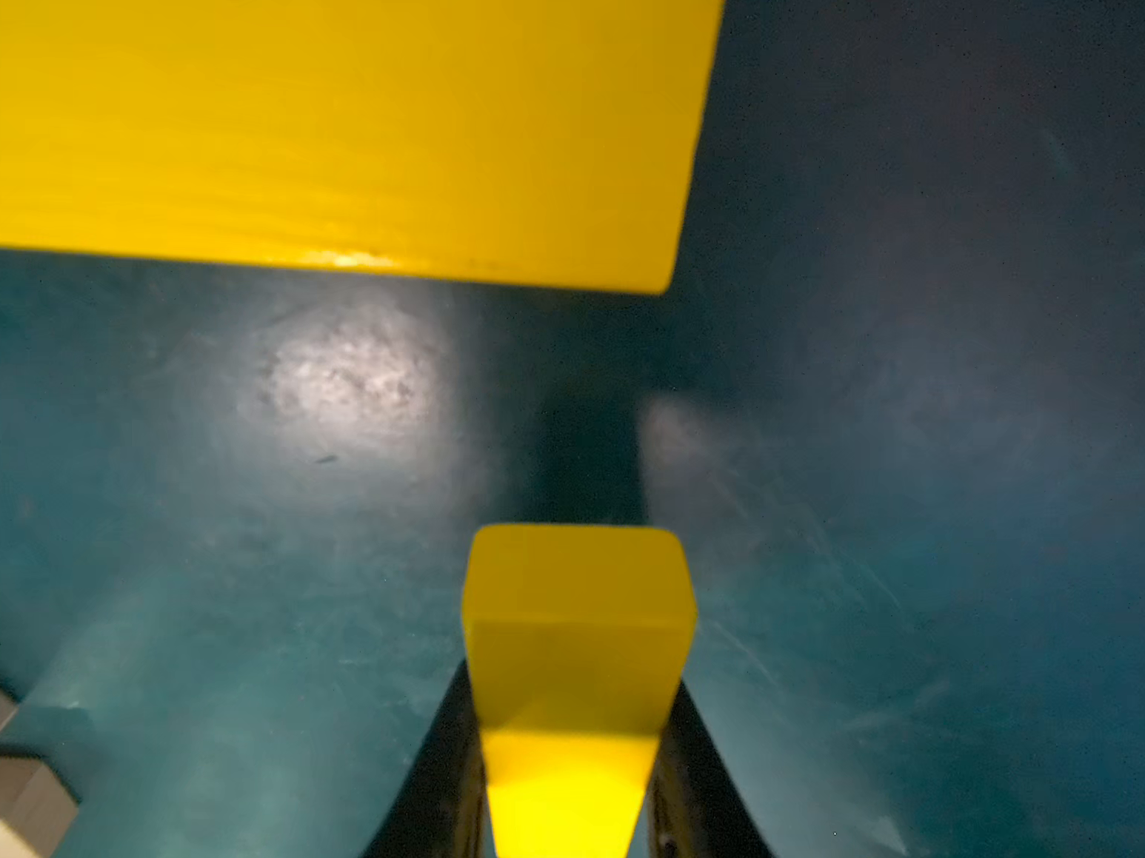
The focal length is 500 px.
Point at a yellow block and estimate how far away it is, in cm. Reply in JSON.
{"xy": [578, 599], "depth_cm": 6.4}
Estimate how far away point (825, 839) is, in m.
0.167
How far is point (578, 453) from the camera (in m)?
0.088
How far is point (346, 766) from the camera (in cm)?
14.2
